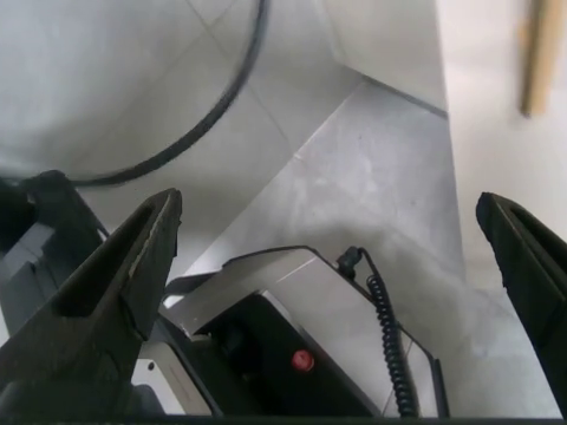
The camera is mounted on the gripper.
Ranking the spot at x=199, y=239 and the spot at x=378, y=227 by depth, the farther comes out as the spot at x=199, y=239.
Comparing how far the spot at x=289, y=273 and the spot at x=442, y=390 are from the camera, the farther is the spot at x=289, y=273.
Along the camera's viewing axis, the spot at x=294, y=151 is 970 millimetres out.
